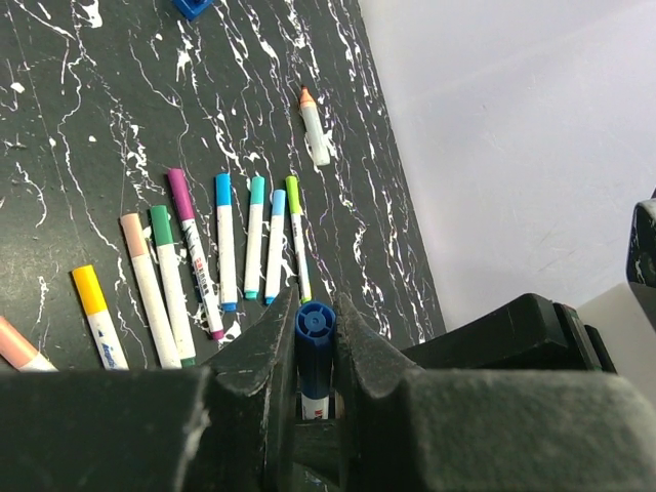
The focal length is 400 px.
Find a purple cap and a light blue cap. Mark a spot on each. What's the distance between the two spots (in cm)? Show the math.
Purple cap: pixel (176, 174), depth ≈ 31.8 cm
Light blue cap: pixel (279, 195), depth ≈ 41.8 cm
Gap in the image plane ≈ 7.1 cm
Depth gap = 41.8 - 31.8 = 10.0 cm
Distance = sqrt(gap in the image plane^2 + depth gap^2) = sqrt(7.1^2 + 10.0^2) = 12.3 cm
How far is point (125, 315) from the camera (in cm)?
27.3
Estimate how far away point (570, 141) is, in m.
0.63
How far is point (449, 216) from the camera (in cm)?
74.7
